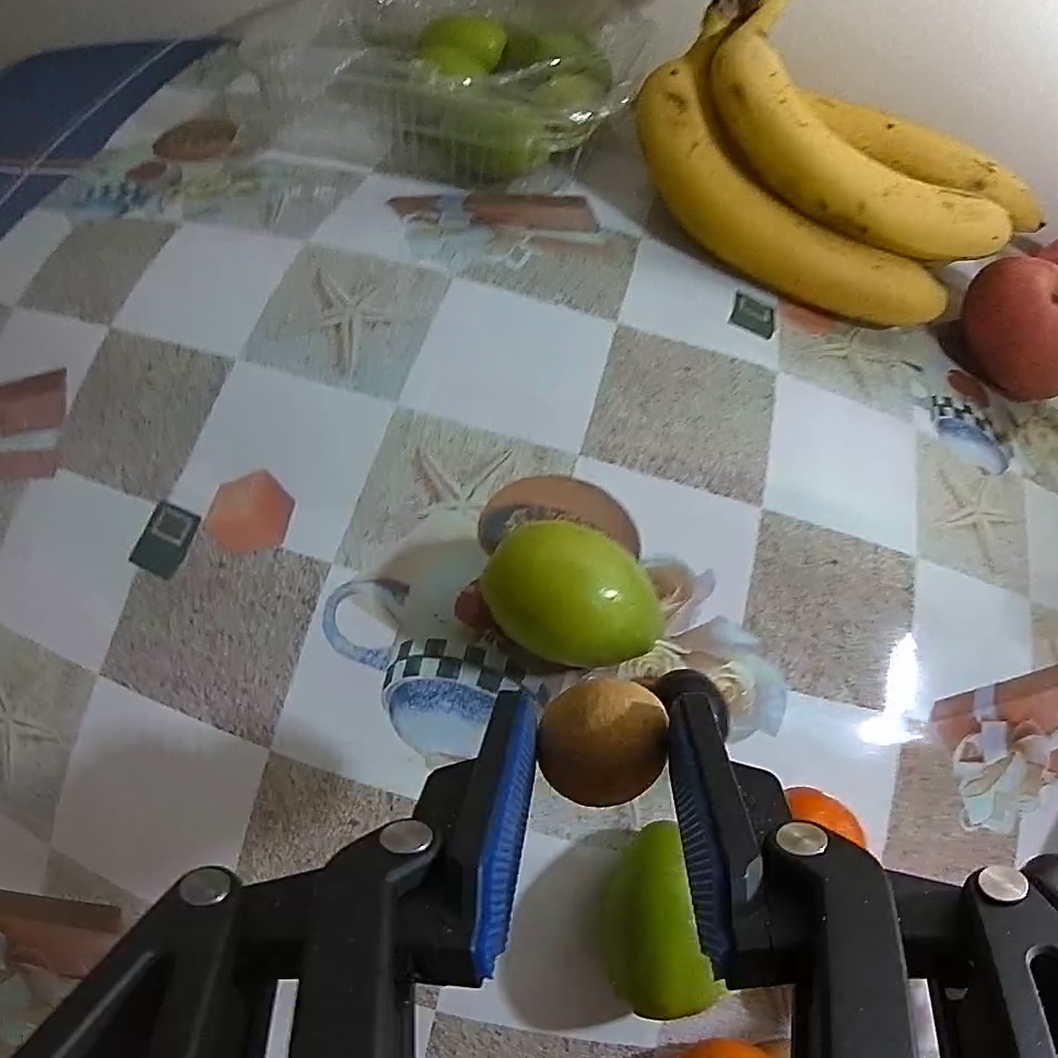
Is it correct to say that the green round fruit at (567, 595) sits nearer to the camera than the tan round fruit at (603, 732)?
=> no
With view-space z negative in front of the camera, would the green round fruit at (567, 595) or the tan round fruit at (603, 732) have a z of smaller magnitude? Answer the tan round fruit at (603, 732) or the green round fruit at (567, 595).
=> the tan round fruit
